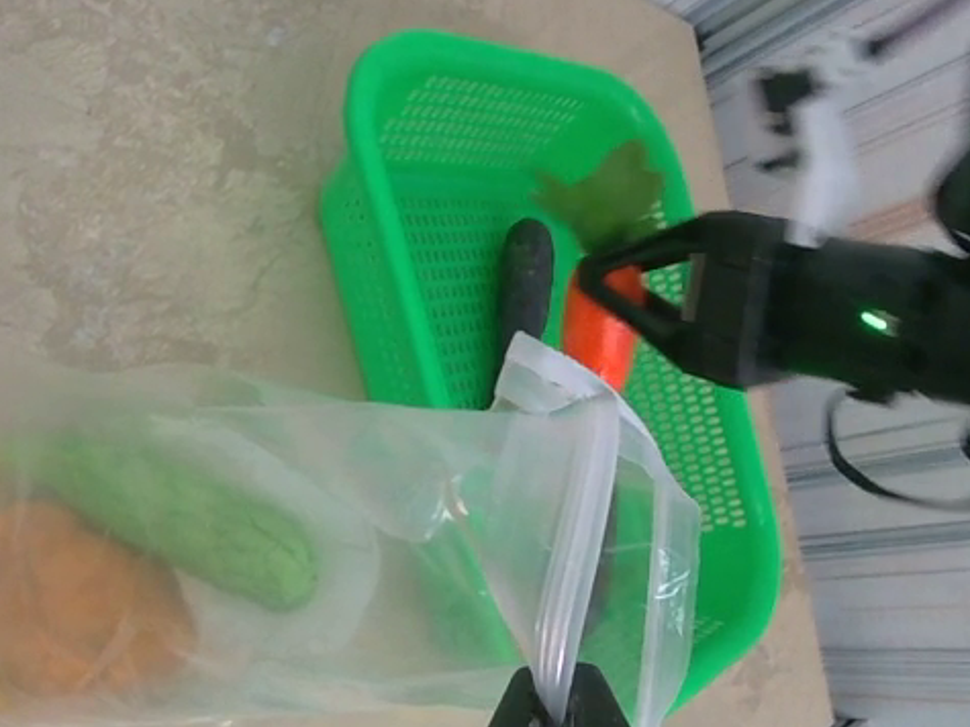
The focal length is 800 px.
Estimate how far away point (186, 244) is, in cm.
38.9
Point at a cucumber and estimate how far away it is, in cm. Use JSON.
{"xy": [195, 525], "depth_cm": 33.8}
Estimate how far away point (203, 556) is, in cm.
33.8
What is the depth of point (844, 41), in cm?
28.0
